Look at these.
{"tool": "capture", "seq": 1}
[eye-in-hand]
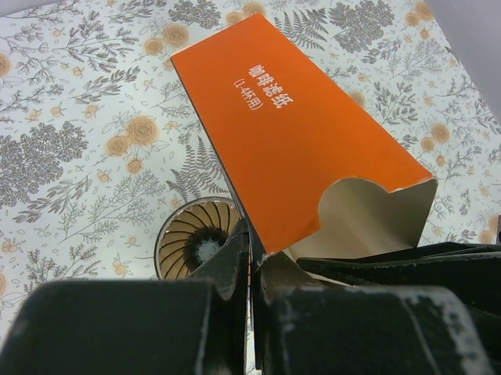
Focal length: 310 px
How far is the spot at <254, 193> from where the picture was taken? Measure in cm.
Approximately 10.2 centimeters.
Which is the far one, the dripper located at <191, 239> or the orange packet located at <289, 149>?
The dripper, it's more distant.
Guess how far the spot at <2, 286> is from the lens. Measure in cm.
It's about 38.7 centimeters away.
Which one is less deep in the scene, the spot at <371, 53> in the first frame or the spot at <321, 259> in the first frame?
The spot at <321, 259> in the first frame is closest.
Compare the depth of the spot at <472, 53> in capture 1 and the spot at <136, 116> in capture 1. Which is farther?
I think the spot at <472, 53> in capture 1.
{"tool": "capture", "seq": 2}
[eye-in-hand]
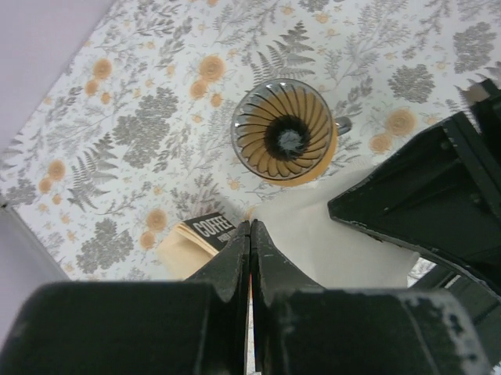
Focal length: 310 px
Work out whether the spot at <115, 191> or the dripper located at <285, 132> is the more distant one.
The spot at <115, 191> is deeper.
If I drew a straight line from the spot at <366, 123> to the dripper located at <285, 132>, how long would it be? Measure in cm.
roughly 14.1 centimeters
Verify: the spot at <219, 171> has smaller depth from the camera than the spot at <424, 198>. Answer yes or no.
No.
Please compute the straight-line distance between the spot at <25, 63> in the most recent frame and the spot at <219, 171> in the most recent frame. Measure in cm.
Roughly 39.1 centimeters in a straight line.
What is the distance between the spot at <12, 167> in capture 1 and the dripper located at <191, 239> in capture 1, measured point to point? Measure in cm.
The distance is about 28.2 centimeters.
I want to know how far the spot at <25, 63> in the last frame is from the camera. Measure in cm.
53.3 centimeters, roughly.
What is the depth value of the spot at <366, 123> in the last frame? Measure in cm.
Roughly 46.1 centimeters.
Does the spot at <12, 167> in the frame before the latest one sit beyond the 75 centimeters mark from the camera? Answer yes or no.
No.
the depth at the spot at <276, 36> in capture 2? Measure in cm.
It's 49.4 centimeters away.
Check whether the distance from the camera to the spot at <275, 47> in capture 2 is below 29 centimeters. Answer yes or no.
No.
